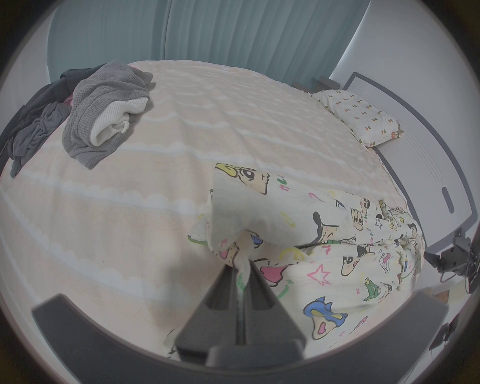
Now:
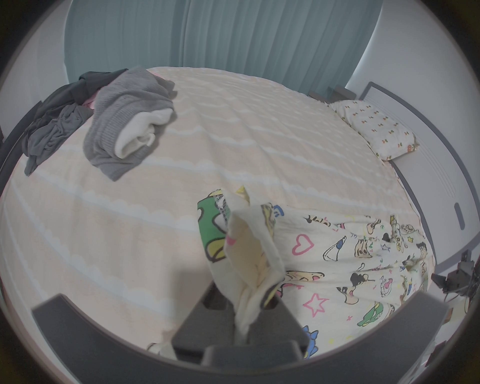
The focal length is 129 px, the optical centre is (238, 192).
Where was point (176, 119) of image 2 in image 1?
[152, 108]
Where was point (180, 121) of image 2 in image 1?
[156, 109]
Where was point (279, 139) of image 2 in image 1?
[255, 122]
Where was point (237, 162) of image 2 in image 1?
[209, 143]
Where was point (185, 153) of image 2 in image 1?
[158, 137]
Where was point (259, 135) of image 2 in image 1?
[234, 119]
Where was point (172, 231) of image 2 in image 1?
[141, 210]
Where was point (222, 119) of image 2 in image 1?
[198, 106]
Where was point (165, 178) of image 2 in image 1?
[138, 161]
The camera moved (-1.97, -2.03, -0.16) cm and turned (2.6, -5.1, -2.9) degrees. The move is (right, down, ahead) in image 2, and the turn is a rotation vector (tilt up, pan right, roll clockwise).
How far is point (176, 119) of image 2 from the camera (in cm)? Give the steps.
Same point in image 1: (152, 108)
Lens distortion: too large to triangulate
Estimated depth ≈ 22.0 cm
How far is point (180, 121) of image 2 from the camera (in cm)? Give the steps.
Same point in image 1: (156, 109)
Lens distortion: too large to triangulate
Estimated depth ≈ 21.8 cm
